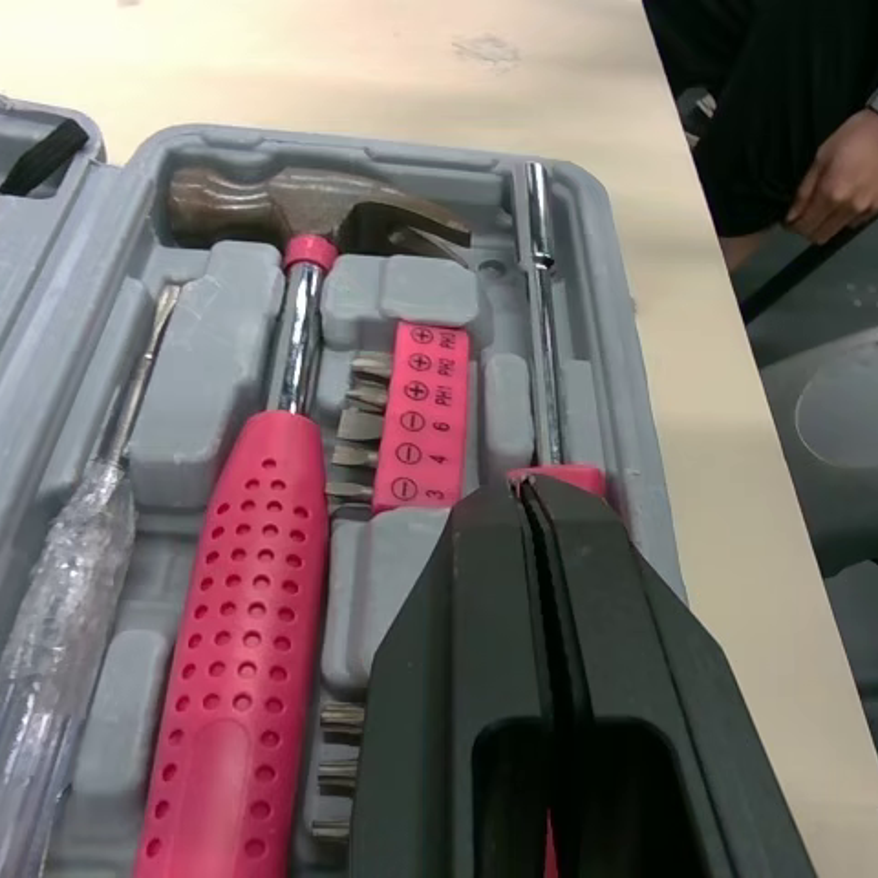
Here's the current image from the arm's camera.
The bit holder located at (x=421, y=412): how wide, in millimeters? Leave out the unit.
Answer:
15
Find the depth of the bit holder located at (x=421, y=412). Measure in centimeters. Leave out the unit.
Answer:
13.5
